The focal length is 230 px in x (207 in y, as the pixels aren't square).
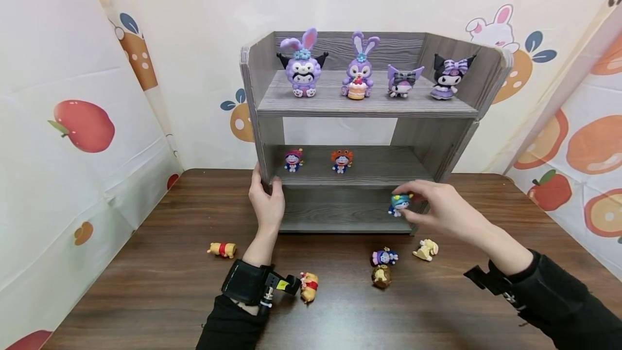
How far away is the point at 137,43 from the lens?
497mm

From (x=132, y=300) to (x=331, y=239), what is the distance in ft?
1.26

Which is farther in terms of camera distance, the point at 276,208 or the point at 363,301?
the point at 363,301

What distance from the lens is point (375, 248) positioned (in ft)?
1.61

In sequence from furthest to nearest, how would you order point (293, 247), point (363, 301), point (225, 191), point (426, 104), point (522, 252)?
point (225, 191) > point (293, 247) > point (363, 301) > point (426, 104) > point (522, 252)

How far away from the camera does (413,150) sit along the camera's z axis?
49.4 centimetres

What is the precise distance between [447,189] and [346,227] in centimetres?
25.9

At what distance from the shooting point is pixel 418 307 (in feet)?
1.29

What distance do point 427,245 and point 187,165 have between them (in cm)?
69.1

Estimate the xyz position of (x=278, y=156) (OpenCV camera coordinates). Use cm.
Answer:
(-6.8, -4.5, 47.1)

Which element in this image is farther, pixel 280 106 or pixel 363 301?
pixel 363 301

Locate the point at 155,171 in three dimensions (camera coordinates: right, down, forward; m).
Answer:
(-0.380, -0.012, 0.553)

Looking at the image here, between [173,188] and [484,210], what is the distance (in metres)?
0.83

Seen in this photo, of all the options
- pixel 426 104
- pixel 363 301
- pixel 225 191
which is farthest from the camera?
pixel 225 191

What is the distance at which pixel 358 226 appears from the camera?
0.52 meters

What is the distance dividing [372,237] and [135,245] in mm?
521

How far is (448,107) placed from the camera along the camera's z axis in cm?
31.7

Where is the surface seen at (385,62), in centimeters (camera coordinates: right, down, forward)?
(16.1, -27.2, 48.8)

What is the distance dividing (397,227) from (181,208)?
530mm

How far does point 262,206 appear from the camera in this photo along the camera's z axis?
0.36 m

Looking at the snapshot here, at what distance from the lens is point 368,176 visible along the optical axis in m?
0.42

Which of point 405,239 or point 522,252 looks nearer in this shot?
point 522,252

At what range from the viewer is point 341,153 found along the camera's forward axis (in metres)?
0.41
